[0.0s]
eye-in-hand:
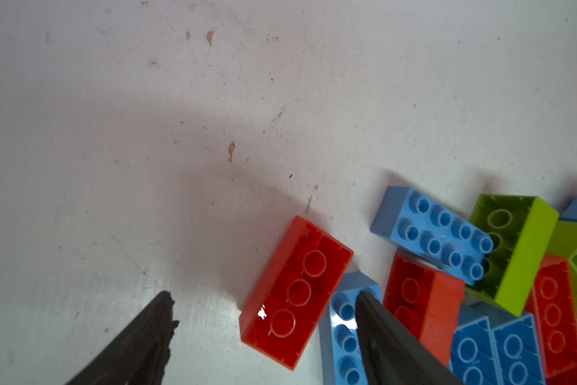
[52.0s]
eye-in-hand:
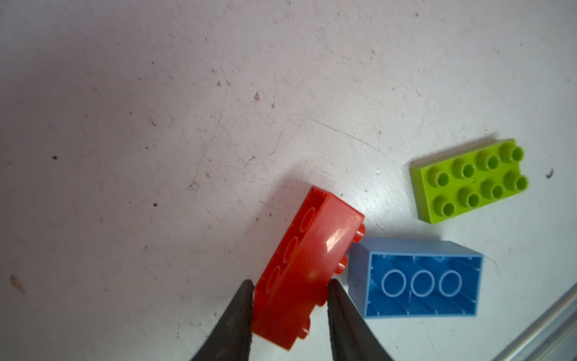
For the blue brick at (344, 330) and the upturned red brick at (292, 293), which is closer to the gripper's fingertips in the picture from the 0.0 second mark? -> The upturned red brick
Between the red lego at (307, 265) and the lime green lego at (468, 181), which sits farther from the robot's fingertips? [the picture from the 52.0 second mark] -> The lime green lego
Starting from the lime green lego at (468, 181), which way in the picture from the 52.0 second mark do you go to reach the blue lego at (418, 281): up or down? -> Down
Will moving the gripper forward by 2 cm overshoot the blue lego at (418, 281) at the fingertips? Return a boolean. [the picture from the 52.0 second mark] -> True
